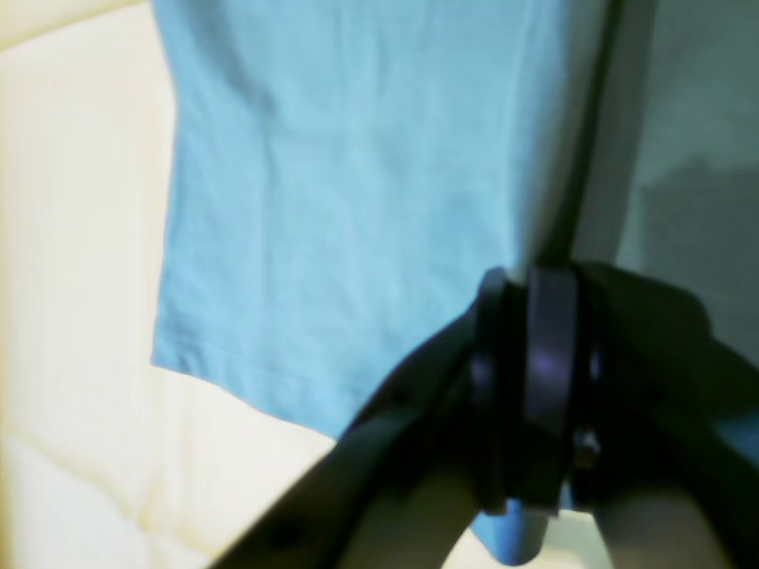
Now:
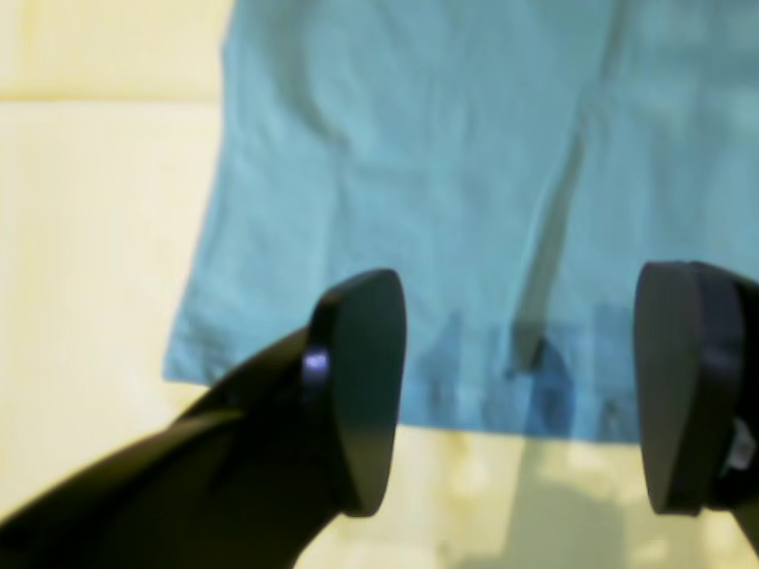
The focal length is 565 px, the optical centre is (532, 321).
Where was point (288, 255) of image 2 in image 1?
[477, 175]
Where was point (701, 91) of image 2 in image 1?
out of view
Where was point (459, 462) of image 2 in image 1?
hidden
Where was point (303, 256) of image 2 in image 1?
[499, 175]
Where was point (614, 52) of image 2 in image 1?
out of view
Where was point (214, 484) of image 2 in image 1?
on the gripper
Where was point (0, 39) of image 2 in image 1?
out of view
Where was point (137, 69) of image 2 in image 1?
out of view
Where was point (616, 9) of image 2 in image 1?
out of view
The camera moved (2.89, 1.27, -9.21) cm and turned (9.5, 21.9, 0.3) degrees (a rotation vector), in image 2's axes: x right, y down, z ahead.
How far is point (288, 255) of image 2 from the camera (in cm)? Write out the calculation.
Same point in image 1: (477, 175)
Lens distortion: small
Corrected for the turn = (477, 175) rotated by (-9.5, -21.9, -0.3) degrees = (243, 262)
Shift in x = 243 − 288 = -45 px
Pixels from centre = 243 − 532 = -289 px
Depth = (focal length × move right − pixels from centre × move ahead) / shift = (565 × 2.89 − (-289) × (-9.21)) / (-45) = (1632.85 − 2661.69) / (-45) = -1028.84 / (-45) = 22.9 cm
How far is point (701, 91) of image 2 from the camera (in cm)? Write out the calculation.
Same point in image 1: out of view, so can't triangulate
Estimated depth ≈ 21.0 cm
